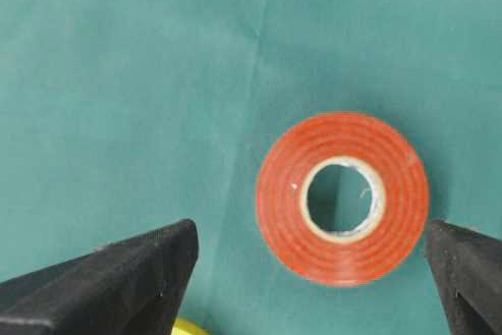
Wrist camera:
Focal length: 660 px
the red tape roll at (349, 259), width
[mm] 72
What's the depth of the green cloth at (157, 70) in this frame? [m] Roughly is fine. 0.28
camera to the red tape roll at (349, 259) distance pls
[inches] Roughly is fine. 11
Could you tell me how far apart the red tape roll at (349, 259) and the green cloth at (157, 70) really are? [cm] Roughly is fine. 12
